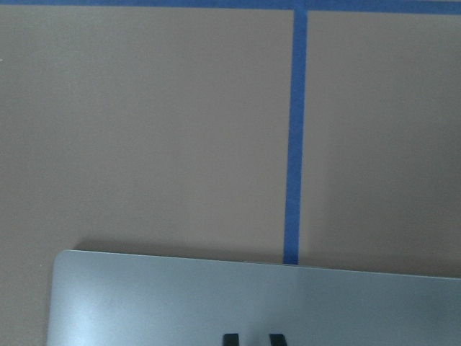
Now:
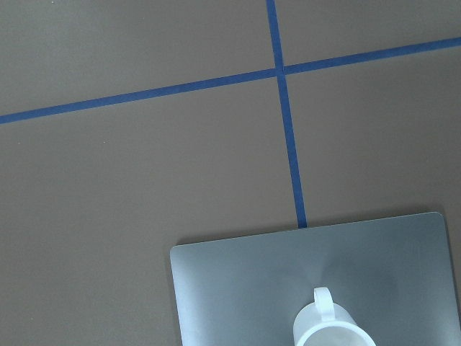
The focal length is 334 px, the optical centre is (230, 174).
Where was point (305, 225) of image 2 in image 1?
[294, 260]
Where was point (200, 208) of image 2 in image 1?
[126, 197]
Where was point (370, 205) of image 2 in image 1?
[410, 248]
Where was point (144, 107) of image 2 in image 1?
[75, 18]
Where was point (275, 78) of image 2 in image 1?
[291, 12]
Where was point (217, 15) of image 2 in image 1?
out of view
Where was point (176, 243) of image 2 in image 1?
[74, 246]
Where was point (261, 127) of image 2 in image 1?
[254, 85]
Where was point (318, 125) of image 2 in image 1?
[345, 99]
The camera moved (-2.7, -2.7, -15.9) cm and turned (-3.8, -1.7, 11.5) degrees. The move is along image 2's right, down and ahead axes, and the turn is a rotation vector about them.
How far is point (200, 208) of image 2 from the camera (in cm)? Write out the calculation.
Match in image 1: (126, 197)
Lens distortion: small
Without the rotation = (126, 197) rotated by (3.8, 1.7, -11.5) degrees = (142, 194)
Disparity in x = 142 - 200 = -58 px
Pixels from centre = 142 - 230 = -88 px
Depth = (focal length * move right - pixels from centre * move ahead) / disparity = (334 * (-2.7) - (-88) * (-15.9)) / (-58) = (-901.8 - 1399.2) / (-58) = -2301 / (-58) = 39.7 cm
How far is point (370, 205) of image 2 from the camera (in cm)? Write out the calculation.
Match in image 1: (410, 248)
Lens distortion: small
Without the rotation = (410, 248) rotated by (3.8, 1.7, -11.5) degrees = (430, 188)
Disparity in x = 430 - 370 = 60 px
Pixels from centre = 430 - 230 = 200 px
Depth = (focal length * move right - pixels from centre * move ahead) / disparity = (334 * (-2.7) - 200 * (-15.9)) / 60 = (-901.8 - (-3180)) / 60 = 2278.2 / 60 = 38.0 cm
